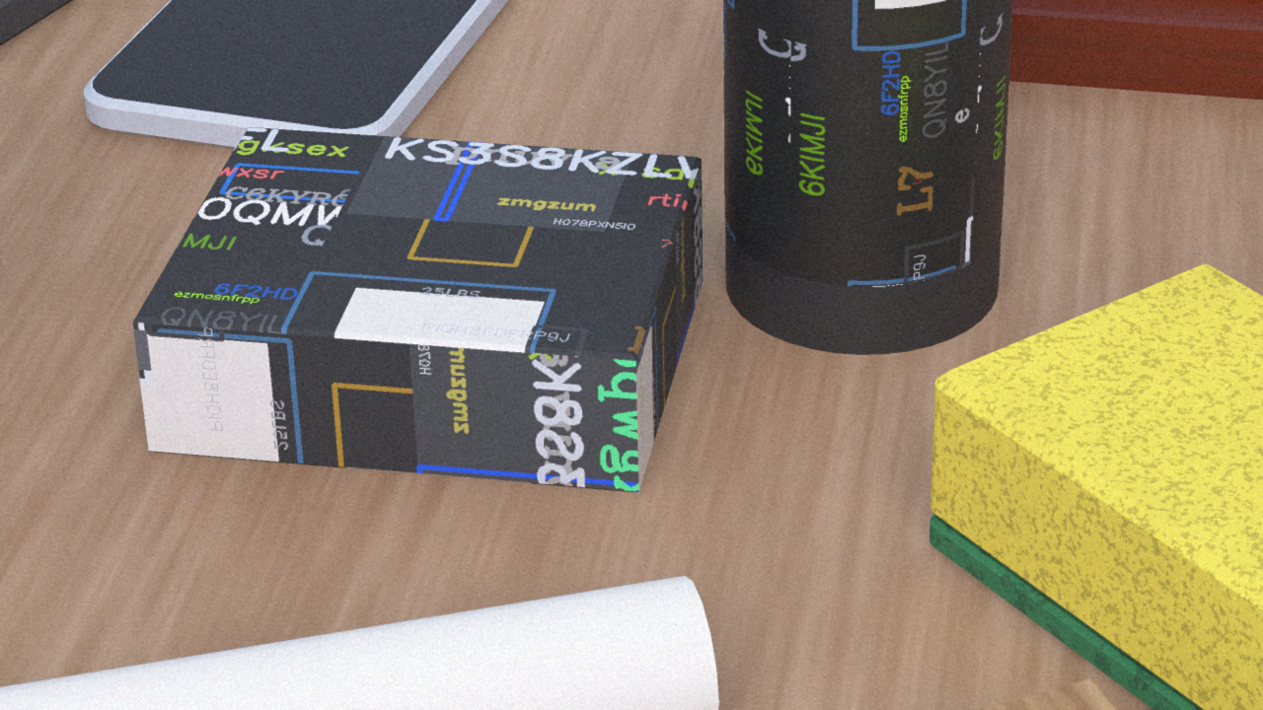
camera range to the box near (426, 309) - 550 mm
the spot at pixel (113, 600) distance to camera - 528 mm
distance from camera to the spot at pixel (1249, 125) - 661 mm
